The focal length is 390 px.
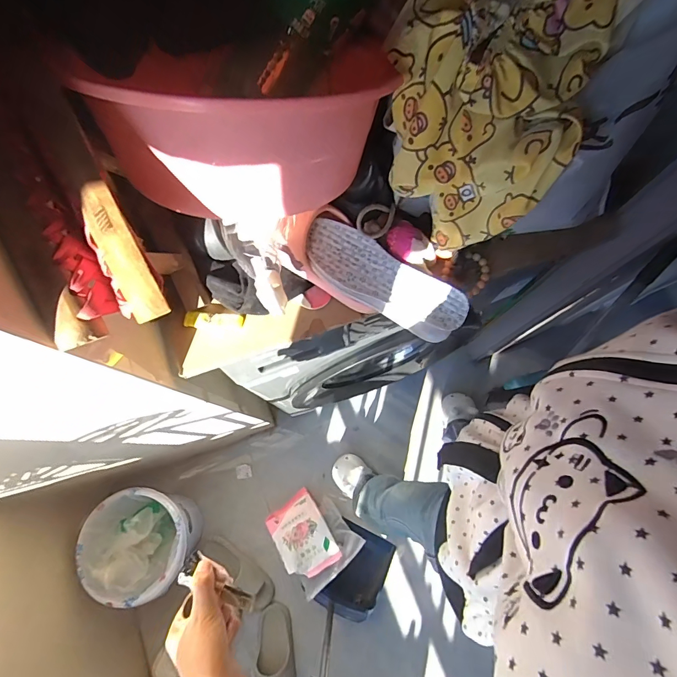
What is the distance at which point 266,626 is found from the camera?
1157 millimetres

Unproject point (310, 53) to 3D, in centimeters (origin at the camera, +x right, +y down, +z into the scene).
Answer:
(-3.3, -33.9, 46.9)

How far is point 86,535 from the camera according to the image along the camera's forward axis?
100.6cm

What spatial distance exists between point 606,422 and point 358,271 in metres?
0.368

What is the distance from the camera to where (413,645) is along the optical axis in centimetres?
115.2

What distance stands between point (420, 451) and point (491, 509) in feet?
3.079

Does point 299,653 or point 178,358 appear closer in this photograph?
point 178,358

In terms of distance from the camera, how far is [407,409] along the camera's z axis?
135.0 centimetres

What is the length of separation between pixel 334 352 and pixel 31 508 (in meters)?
0.878

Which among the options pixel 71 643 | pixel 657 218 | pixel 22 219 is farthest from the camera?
pixel 71 643

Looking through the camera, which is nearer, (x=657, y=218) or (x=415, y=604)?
(x=657, y=218)

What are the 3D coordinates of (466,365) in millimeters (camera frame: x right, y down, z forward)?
(442, 93, 1366)

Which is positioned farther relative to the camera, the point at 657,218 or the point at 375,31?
the point at 657,218

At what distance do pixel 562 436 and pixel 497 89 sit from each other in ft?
1.126

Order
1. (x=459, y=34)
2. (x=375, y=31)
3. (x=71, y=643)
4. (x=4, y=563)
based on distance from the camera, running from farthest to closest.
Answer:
(x=71, y=643) → (x=4, y=563) → (x=375, y=31) → (x=459, y=34)

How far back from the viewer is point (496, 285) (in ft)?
2.391

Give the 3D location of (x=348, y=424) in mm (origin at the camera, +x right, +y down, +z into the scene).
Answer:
(32, 289, 1324)

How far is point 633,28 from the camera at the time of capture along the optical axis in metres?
0.385

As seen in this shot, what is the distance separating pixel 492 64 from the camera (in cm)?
38.4

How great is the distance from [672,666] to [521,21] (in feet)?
1.641

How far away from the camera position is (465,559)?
441 mm

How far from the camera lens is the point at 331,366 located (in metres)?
0.752

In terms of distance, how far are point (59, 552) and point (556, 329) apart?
5.052ft
